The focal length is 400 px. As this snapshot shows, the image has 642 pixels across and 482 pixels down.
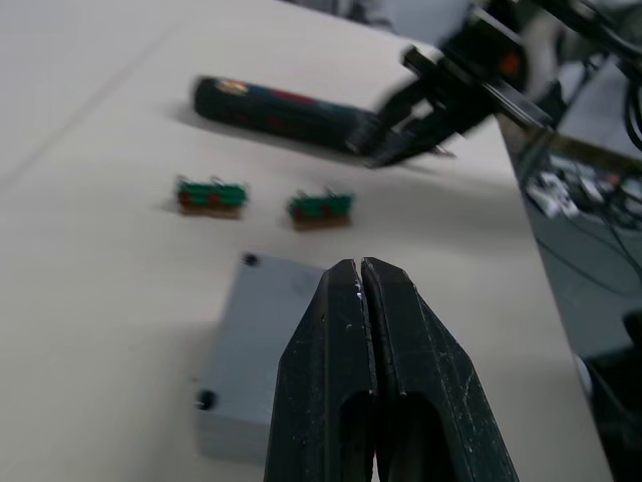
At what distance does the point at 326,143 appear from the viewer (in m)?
0.333

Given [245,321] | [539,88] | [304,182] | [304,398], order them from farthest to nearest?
[304,182], [539,88], [245,321], [304,398]

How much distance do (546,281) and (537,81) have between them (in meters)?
0.145

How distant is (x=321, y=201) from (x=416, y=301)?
0.668ft

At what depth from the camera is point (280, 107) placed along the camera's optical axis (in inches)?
12.63

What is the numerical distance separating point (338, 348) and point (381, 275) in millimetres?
21

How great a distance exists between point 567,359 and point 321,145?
9.42 inches

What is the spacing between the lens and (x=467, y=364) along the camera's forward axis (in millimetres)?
64

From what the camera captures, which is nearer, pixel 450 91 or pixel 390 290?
pixel 390 290

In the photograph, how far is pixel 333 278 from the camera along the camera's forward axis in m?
0.079

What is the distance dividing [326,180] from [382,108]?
71 millimetres

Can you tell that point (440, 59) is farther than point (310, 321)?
Yes

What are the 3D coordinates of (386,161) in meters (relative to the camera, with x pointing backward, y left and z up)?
(-0.269, -0.045, 0.053)

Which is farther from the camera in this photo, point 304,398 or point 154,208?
point 154,208

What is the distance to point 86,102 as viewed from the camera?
32.9 cm

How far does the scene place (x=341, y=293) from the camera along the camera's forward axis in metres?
0.074

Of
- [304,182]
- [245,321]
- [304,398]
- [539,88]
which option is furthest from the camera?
[304,182]

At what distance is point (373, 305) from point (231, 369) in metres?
0.090

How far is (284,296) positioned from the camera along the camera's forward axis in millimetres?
170

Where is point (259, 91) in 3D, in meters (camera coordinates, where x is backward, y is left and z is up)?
(-0.328, 0.051, 0.123)

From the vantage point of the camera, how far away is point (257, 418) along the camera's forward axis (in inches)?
5.31

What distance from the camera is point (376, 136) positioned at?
285 millimetres

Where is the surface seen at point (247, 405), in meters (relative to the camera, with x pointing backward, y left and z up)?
(-0.137, 0.026, -0.057)
